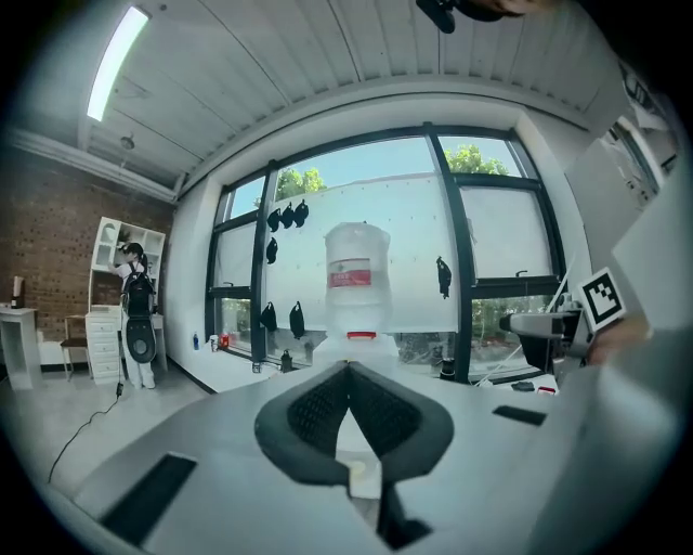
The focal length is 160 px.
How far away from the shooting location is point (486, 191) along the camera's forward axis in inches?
36.34

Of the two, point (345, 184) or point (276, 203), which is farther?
point (276, 203)

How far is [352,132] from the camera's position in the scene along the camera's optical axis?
1.302 metres

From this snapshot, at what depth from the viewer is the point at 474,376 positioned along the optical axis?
87.1 centimetres

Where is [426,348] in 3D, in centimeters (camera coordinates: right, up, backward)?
(59.7, -50.6, -106.0)

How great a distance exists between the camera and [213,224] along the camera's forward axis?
1866 mm

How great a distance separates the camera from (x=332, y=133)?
1.312 meters

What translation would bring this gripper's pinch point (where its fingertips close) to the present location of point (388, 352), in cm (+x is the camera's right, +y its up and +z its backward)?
(14.3, -19.9, -40.9)

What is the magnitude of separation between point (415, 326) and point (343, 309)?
0.726m

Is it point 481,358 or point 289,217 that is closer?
point 481,358

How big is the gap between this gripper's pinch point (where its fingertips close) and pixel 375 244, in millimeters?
560

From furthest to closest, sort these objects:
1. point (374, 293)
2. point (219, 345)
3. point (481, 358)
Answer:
1. point (219, 345)
2. point (481, 358)
3. point (374, 293)

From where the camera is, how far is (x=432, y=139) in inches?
41.25

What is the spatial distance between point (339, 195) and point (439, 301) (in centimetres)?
118.9

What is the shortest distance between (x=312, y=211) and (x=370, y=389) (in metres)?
1.543

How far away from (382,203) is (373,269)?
2.881ft

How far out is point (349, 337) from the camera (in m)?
0.597

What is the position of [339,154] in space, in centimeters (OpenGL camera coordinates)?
(-4.5, 126.8, -142.4)

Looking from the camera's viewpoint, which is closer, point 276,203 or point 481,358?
point 481,358

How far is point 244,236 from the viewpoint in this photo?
167.9cm

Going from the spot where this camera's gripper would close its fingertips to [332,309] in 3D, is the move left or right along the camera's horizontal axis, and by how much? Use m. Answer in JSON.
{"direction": "left", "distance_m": 0.050}

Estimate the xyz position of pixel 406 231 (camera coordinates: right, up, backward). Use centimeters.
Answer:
(47.0, 35.7, -115.2)

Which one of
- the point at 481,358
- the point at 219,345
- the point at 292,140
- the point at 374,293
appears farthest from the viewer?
the point at 219,345

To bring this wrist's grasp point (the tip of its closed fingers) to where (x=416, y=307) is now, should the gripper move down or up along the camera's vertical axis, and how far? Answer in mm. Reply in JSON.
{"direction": "down", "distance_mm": 146}

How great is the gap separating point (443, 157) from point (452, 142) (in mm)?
291

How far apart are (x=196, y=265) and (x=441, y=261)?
2664 millimetres

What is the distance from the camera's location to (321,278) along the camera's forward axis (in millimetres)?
1336
